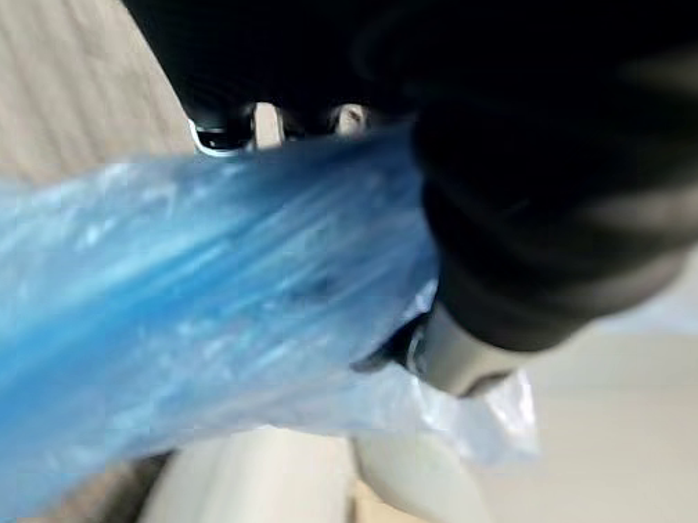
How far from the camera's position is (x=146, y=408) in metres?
0.134

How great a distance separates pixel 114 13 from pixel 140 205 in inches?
48.45

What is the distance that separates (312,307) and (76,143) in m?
0.991

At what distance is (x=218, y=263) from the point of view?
123 mm

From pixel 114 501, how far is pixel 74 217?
84.2cm

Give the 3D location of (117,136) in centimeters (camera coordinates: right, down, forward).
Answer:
(-50.7, -27.2, 102.7)

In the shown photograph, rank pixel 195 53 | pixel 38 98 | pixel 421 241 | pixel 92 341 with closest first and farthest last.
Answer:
pixel 195 53, pixel 421 241, pixel 92 341, pixel 38 98

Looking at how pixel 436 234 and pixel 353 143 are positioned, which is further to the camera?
pixel 353 143

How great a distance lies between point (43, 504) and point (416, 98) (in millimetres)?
163

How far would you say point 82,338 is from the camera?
0.130m

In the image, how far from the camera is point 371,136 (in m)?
0.107

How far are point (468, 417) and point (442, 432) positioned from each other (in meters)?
0.013

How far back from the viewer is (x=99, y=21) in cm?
106.6

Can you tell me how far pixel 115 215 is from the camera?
13.8 centimetres

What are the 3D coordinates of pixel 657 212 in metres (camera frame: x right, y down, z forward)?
(0.034, -0.005, 0.046)

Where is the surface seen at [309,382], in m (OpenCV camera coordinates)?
(-0.012, 0.036, 0.127)

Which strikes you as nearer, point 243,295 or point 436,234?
point 436,234

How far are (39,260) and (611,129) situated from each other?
0.142 m

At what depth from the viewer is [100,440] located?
0.445 ft

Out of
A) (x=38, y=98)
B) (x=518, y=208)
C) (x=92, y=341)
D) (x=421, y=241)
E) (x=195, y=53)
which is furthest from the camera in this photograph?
(x=38, y=98)

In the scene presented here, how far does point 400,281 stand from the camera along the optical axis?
109 millimetres

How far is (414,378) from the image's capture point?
0.121 metres

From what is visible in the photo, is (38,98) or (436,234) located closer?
(436,234)
